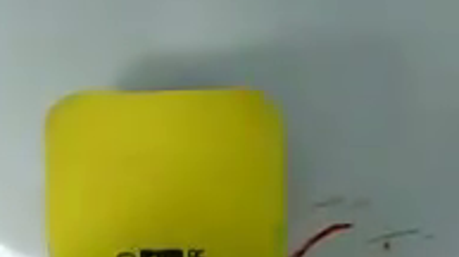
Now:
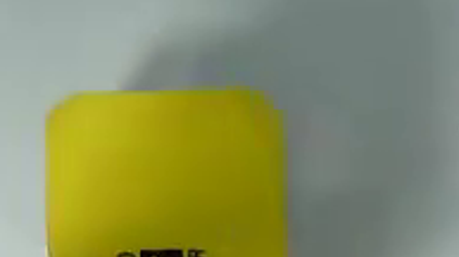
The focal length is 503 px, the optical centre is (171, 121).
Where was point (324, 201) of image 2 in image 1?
out of view
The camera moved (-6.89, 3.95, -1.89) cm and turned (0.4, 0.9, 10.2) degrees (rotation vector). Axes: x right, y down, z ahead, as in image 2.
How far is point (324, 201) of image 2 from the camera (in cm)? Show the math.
Match in image 1: out of view, so can't triangulate
Estimated depth ~ 14.9 cm
